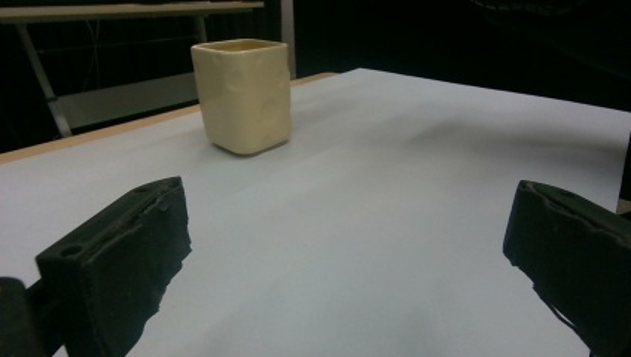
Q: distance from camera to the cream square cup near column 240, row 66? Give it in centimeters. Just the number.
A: 31.1
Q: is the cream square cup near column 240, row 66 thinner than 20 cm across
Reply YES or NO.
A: YES.
